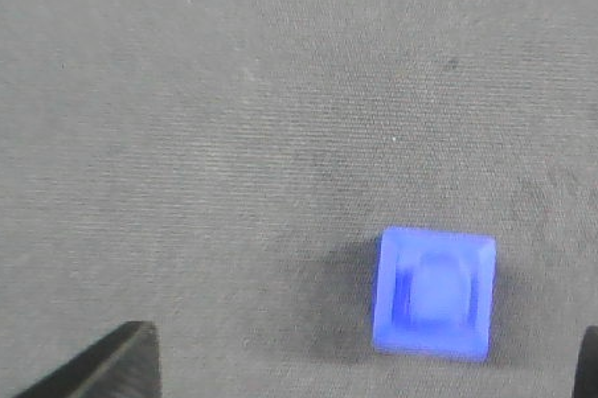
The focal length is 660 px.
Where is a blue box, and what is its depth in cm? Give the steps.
Pixel: (434, 275)
Endpoints: (428, 353), (439, 232)
Size in the image = sqrt((439 - 428)^2 + (353 - 232)^2) = 121 px
True size ≈ 4.8 cm
Distance from the camera = focal length * true size / size in the image = 660 * 4.8 / 121 = 26.2 cm
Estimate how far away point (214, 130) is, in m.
0.34
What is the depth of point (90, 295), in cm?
32.9
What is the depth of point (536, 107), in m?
0.34
